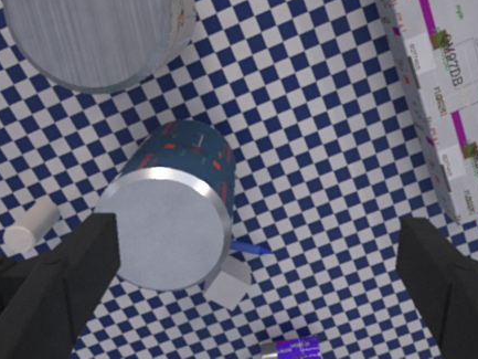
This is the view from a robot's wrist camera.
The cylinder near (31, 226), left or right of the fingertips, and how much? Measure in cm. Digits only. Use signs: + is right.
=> -15.9
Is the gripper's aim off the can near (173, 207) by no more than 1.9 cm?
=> Nope.
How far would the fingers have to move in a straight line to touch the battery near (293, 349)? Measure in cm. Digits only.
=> 25.4
